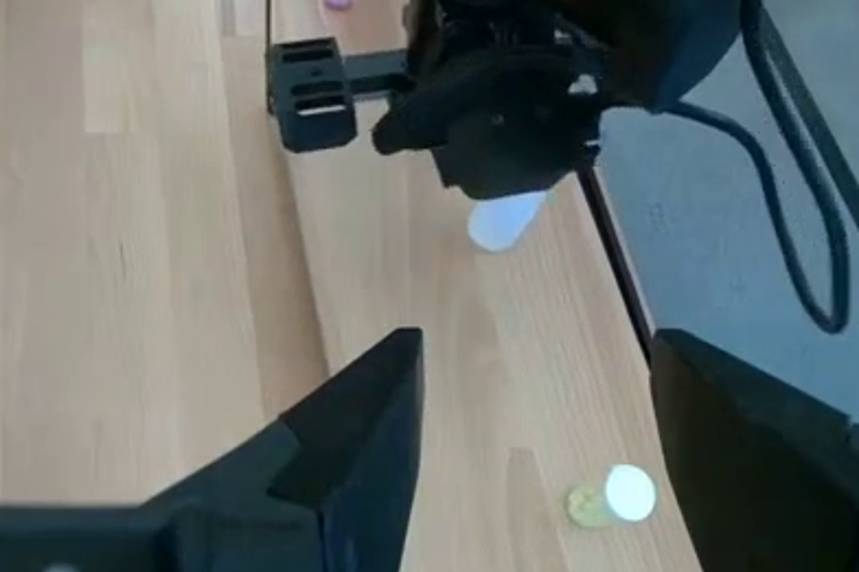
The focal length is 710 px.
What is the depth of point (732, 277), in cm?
165.0
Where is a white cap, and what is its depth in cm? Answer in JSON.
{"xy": [630, 489], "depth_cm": 34.9}
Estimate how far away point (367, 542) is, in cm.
7.3
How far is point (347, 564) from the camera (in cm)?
6.6
